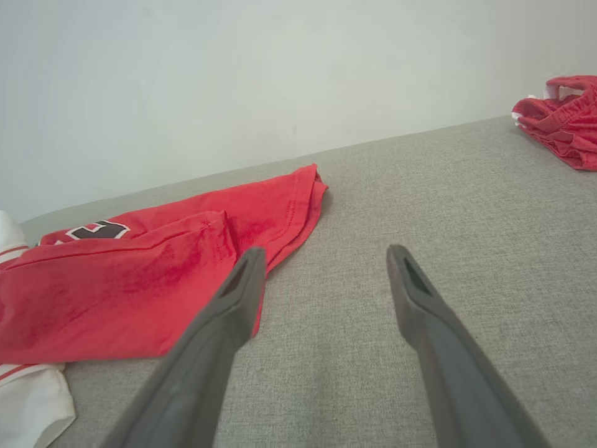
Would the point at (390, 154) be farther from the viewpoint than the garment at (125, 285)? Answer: Yes
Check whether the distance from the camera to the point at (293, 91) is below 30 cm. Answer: No
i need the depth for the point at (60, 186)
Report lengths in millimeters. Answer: 767 mm
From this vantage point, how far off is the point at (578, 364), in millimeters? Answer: 122 mm
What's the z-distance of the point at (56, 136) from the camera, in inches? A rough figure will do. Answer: 28 in
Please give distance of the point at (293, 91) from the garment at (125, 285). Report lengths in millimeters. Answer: 475 mm
